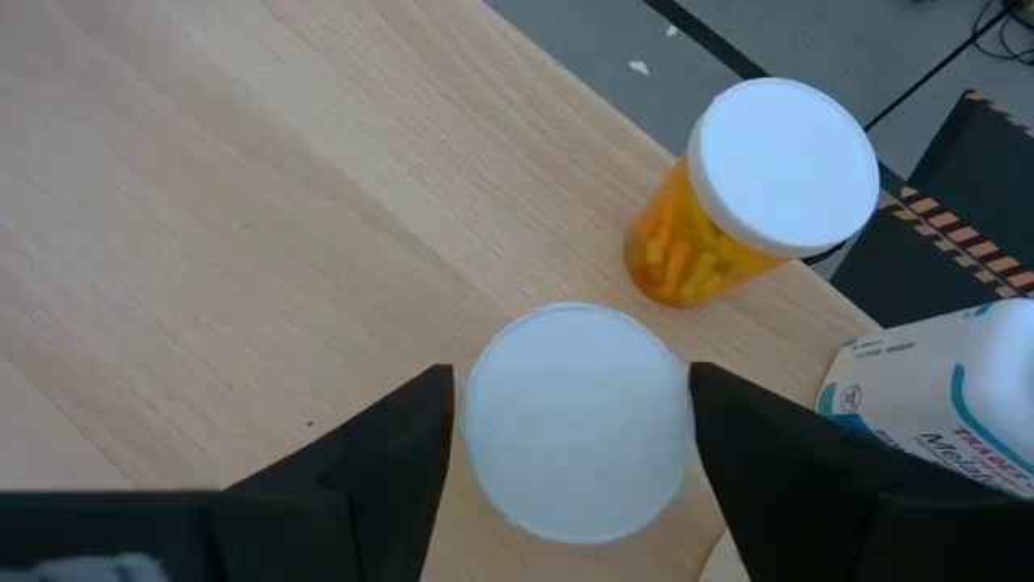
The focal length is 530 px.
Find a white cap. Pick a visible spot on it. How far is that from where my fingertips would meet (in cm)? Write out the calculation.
Where the fingertips would meet: at (570, 383), depth: about 10.9 cm
White cap: at (784, 172), depth: about 11.9 cm
Forward = object depth - fingertip depth = 11.9 - 10.9 = 1.0 cm
Right of the fingertips: about 5.0 cm
Down from the fingertips: about -4.6 cm
Distance = sqrt(forward^2 + right^2 + down^2) = sqrt(1.0^2 + 5.0^2 + (-4.6)^2) = 6.9 cm
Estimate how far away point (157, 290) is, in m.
0.158
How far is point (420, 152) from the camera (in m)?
0.182
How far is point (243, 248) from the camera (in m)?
0.165
